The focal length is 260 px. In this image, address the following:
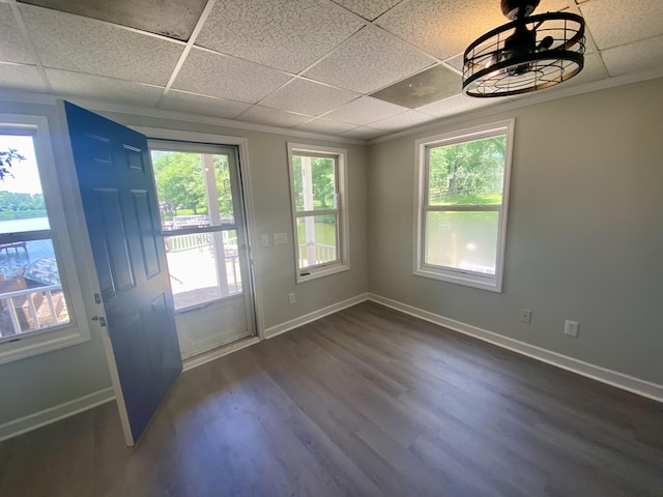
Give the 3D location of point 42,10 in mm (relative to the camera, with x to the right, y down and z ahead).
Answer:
(-1094, -902, 985)

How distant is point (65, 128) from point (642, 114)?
350cm

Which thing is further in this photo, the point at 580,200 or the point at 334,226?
the point at 334,226

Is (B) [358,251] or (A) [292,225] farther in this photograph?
(B) [358,251]

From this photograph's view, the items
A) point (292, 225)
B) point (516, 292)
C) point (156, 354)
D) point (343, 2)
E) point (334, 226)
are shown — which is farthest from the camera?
point (334, 226)

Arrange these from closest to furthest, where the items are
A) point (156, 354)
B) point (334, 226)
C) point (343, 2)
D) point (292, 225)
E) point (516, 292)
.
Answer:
point (343, 2), point (156, 354), point (516, 292), point (292, 225), point (334, 226)

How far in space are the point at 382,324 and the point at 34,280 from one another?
123 inches

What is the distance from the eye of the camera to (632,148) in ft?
5.93

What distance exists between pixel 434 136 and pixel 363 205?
1276 mm

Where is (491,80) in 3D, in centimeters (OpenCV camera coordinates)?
(73, -77, 119)

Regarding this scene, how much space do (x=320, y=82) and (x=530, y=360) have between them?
2917mm

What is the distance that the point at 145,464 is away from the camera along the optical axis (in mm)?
1544

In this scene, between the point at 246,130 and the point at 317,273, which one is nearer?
the point at 246,130

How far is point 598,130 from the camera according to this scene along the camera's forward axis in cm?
192

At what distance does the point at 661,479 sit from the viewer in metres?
1.35

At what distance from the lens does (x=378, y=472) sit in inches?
57.0

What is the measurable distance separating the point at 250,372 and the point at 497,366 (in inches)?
87.9

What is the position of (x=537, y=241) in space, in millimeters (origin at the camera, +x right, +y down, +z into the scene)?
(1816, -59, 2293)

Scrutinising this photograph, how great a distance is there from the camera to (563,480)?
137 centimetres

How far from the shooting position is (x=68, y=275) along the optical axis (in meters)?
1.90

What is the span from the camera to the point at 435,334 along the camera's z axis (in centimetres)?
289

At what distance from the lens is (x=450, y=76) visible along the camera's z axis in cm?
172

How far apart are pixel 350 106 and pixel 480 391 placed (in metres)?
2.54
